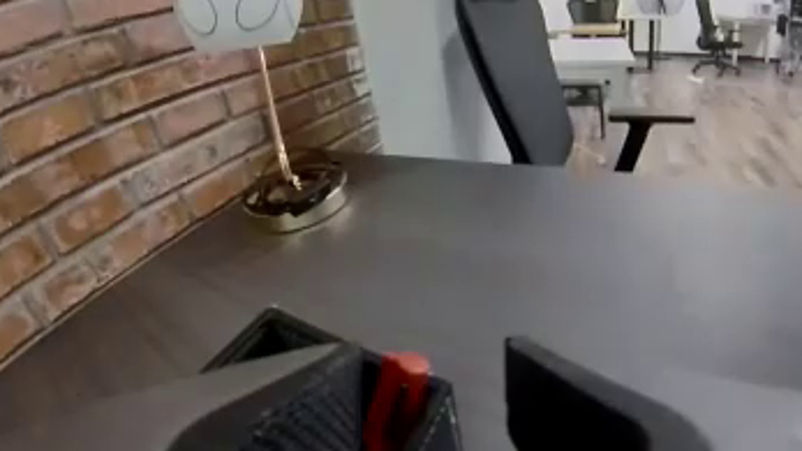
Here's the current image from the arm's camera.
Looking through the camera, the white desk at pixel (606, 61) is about 120.8 cm away.
